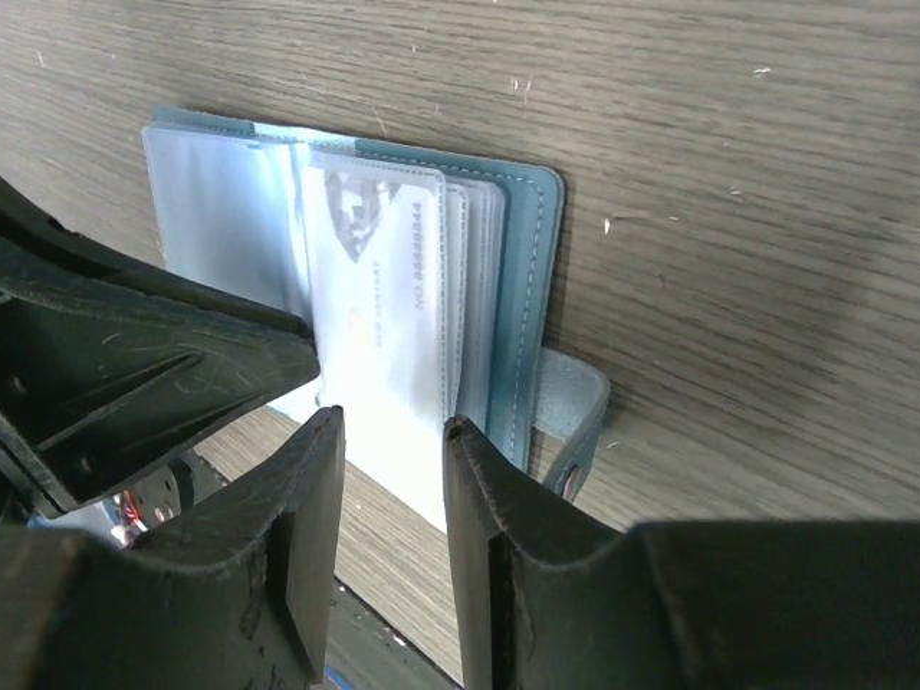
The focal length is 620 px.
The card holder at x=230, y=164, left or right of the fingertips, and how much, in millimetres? 50 millimetres to the left.
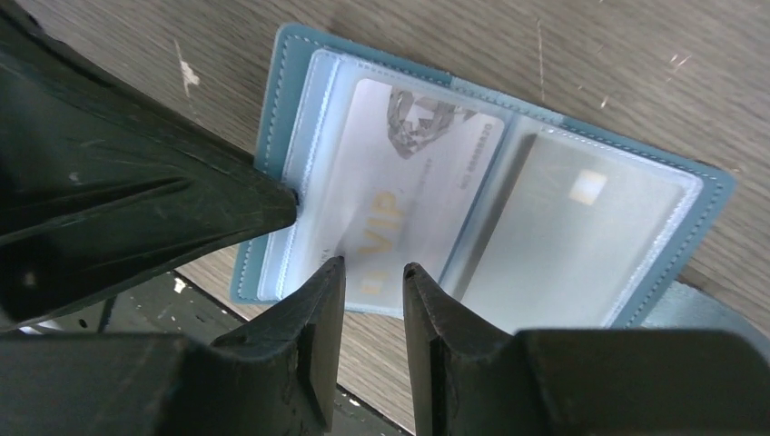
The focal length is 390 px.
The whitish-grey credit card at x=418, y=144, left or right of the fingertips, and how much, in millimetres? 16 millimetres to the right.
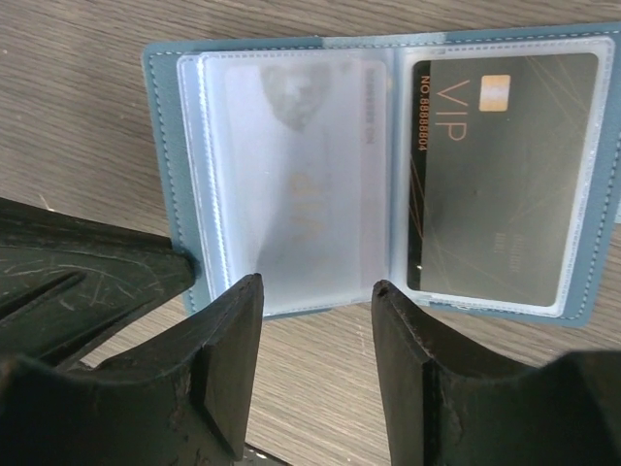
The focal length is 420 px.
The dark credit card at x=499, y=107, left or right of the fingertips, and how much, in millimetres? 59 millimetres to the right.
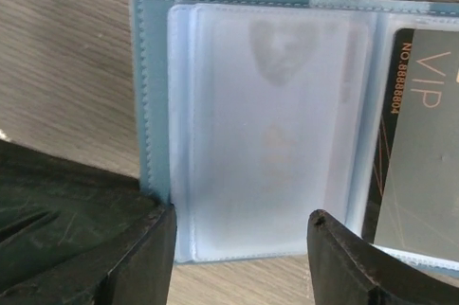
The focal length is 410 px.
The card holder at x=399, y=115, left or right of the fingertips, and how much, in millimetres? 57 millimetres to the right.
